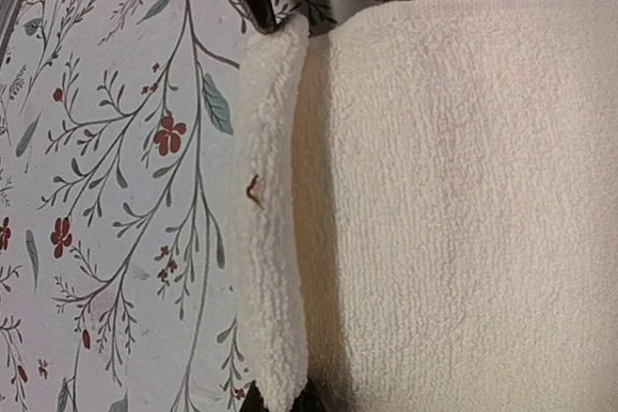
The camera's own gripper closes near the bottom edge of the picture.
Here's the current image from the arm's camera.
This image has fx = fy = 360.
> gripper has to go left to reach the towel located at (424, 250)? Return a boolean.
False
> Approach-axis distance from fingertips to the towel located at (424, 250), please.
6 millimeters.
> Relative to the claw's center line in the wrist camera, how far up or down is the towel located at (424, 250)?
Up 44 millimeters.
